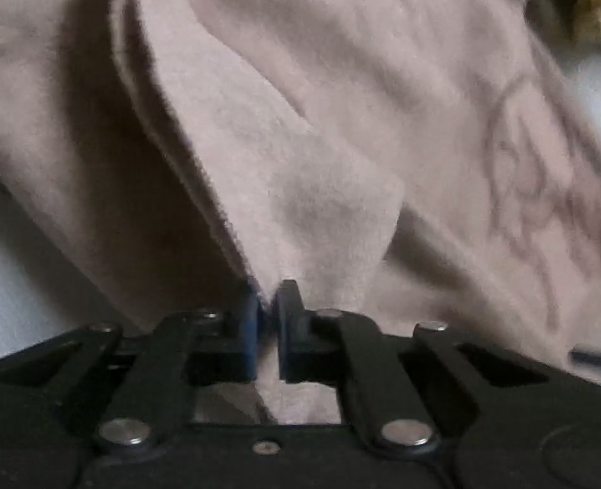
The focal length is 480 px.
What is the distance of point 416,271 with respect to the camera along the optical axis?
234mm

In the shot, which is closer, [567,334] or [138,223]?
[138,223]

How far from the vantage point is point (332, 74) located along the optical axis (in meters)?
0.259

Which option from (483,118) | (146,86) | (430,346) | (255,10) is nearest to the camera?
(430,346)

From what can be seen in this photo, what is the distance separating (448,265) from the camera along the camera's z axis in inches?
9.15

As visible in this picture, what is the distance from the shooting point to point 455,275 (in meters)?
0.234

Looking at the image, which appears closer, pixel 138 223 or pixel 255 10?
pixel 138 223

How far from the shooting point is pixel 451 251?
233 millimetres

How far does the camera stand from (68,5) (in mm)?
179

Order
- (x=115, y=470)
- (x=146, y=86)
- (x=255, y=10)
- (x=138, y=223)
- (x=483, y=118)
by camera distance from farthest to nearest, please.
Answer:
(x=483, y=118), (x=255, y=10), (x=138, y=223), (x=146, y=86), (x=115, y=470)

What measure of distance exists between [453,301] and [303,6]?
18.4 centimetres

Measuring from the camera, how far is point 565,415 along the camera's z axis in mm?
64

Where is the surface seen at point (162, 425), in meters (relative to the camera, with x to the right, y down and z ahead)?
(-0.019, 0.027, 0.064)

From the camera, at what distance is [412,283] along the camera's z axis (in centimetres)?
23.5

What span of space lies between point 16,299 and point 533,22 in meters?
0.426

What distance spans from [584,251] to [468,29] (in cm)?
18.2

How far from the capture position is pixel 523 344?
24.1 centimetres

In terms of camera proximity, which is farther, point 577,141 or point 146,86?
point 577,141

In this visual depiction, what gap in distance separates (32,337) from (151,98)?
12.5 centimetres

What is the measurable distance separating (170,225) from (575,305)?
0.277 meters

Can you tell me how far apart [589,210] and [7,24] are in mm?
390

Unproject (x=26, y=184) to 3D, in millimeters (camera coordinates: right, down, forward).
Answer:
(-109, -22, 167)

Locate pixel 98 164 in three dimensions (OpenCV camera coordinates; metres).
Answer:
(-0.081, -0.031, 0.177)
